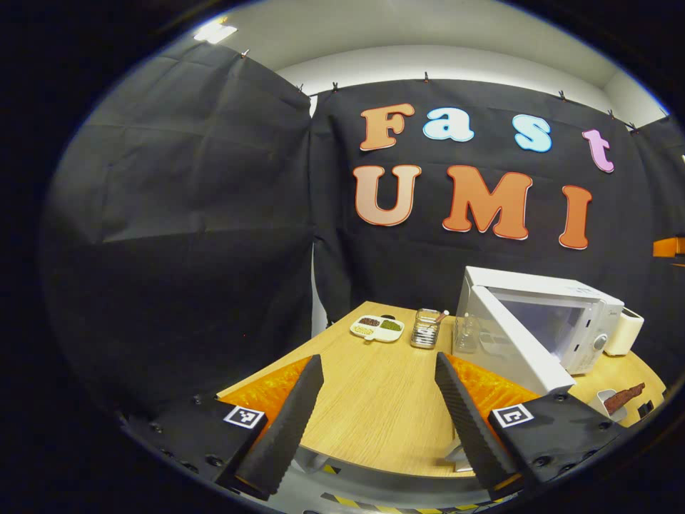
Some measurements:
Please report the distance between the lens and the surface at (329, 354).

approximately 53.9 centimeters

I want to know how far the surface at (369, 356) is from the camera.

approximately 53.6 centimeters

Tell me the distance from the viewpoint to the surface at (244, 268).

approximately 81.5 centimeters

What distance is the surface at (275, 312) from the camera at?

approximately 98.6 centimeters

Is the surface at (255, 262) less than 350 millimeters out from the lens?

no

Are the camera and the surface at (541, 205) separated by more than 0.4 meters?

yes

